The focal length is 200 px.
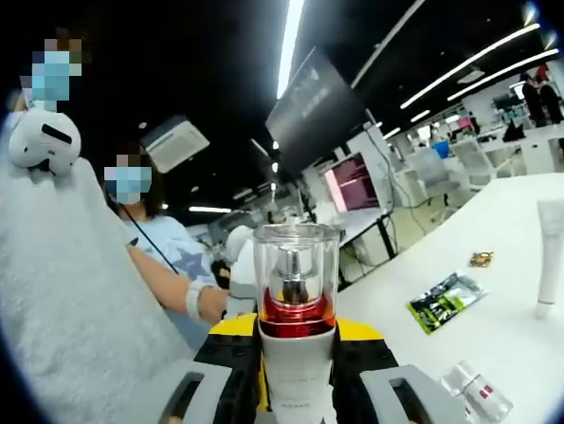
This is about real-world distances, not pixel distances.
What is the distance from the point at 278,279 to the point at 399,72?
14.798 ft

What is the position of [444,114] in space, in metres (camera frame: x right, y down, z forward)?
(4.000, -2.607, 3.389)

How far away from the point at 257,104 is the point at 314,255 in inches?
122.01

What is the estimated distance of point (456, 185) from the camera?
1.753 m

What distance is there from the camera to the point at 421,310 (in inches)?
11.40

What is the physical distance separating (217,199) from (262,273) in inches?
200.06

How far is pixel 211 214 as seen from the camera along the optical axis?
15.630ft

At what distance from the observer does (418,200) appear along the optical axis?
9.445 ft

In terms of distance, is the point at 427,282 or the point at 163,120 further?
the point at 163,120

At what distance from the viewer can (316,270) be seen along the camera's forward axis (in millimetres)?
79

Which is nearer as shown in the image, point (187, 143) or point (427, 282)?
point (427, 282)

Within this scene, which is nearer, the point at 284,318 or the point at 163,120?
the point at 284,318

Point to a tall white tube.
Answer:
(551, 240)

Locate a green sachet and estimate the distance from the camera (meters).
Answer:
(445,299), 0.268 meters

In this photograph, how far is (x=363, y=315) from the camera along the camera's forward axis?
38.9 centimetres

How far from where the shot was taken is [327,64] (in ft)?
1.680

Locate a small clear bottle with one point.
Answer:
(473, 387)

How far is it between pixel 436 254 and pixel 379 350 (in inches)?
21.45

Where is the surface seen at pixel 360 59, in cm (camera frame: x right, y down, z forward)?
(116.0, -243.9, 229.9)

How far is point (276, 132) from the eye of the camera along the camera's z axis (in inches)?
39.68
